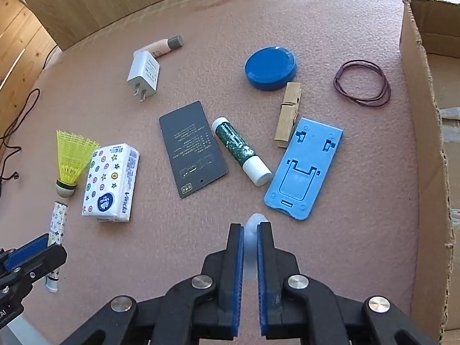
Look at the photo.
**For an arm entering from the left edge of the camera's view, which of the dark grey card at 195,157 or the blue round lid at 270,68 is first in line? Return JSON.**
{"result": "the dark grey card"}

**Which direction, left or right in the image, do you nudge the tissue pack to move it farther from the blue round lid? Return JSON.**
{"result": "left"}

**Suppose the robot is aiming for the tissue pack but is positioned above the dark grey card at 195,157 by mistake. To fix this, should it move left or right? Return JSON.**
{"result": "left"}

